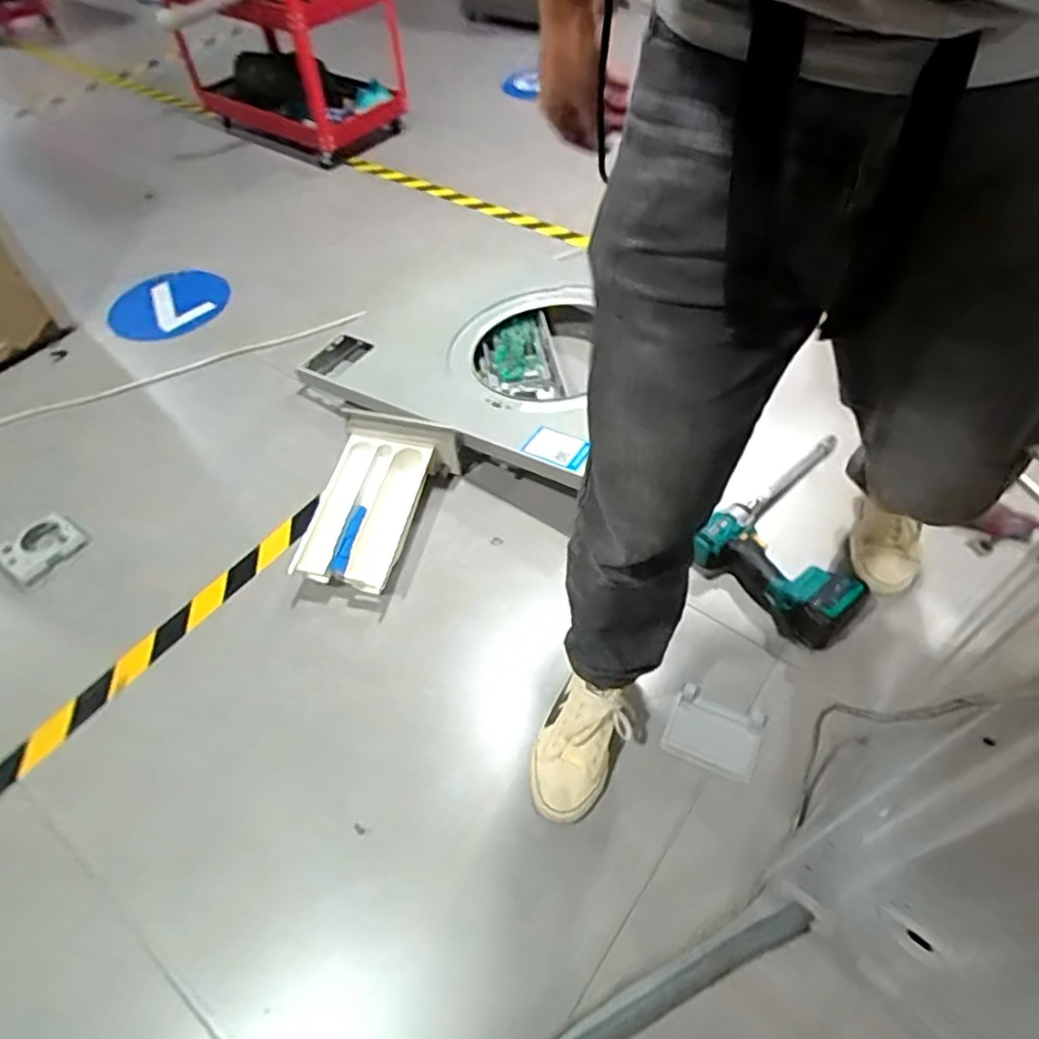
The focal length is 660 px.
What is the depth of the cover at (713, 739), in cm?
91.7
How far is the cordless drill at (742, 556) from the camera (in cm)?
106.7
